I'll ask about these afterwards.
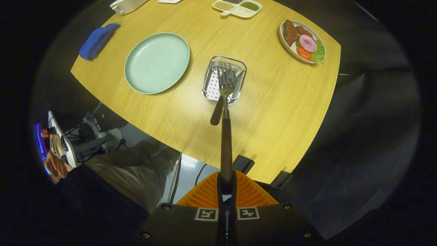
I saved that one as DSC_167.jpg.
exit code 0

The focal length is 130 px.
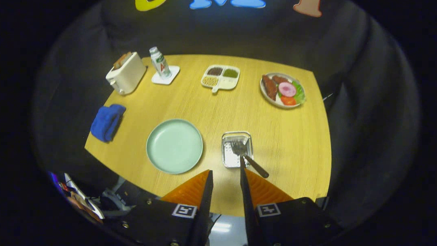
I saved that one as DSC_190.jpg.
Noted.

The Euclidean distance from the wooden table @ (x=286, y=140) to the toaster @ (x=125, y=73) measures 82.8 cm.
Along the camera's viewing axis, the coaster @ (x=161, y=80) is 63.1 cm out.
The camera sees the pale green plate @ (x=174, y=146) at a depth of 44.3 cm.
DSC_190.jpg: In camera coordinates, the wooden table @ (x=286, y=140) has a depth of 41.3 cm.
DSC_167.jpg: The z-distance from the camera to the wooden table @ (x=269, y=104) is 35.8 cm.
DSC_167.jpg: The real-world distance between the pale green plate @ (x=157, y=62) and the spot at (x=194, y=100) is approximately 18.2 cm.
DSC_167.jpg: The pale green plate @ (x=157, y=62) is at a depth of 33.2 cm.
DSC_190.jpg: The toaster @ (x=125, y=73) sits 53.7 cm from the camera.
